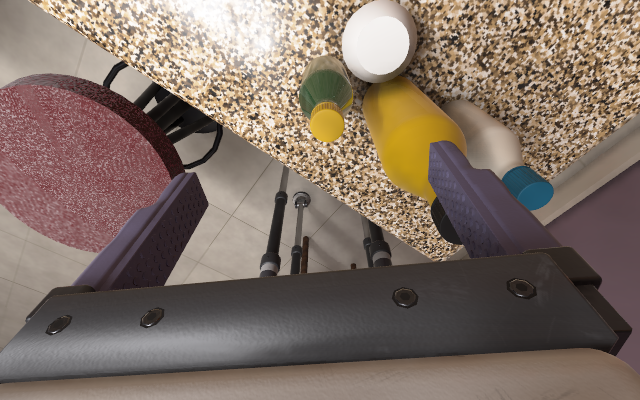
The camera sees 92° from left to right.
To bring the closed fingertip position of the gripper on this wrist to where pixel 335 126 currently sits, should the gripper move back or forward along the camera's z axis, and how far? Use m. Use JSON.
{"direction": "forward", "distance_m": 0.133}

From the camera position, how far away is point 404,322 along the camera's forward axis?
54 millimetres

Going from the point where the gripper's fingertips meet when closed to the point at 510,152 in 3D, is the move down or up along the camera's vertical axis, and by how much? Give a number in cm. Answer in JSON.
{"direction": "up", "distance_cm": 4.0}

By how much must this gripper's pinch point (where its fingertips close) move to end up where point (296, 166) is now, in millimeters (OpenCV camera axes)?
(-36, -45, 379)

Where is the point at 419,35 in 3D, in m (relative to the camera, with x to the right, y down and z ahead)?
(0.135, -0.223, 0.422)

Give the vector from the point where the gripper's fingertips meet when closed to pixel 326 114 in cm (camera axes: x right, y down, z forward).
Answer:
(1.0, -6.5, 12.7)

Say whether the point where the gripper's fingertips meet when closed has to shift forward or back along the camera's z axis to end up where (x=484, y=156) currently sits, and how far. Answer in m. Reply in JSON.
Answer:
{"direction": "forward", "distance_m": 0.204}

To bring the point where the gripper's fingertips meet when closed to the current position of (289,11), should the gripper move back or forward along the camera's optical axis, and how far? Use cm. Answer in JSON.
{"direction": "forward", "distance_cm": 25.6}

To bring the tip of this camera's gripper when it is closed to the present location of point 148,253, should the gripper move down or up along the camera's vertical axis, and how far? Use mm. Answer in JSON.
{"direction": "down", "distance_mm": 31}

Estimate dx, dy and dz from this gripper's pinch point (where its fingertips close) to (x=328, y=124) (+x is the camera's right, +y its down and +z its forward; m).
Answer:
(0.012, -0.057, 0.132)

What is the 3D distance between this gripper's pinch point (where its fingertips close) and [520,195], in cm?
24.8

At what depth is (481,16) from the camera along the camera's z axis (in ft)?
1.345

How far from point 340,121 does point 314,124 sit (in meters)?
0.024

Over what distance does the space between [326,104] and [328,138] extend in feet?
0.101

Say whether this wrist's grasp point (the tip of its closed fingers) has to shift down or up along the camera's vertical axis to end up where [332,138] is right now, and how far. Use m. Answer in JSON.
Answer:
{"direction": "up", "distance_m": 0.046}

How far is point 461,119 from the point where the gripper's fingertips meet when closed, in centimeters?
33.7

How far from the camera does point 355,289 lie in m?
0.062

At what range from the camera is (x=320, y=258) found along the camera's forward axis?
193.3 cm

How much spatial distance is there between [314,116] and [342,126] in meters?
0.027

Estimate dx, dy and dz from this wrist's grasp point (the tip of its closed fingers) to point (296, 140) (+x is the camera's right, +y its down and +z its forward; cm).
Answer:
(-3.4, -8.4, 35.3)
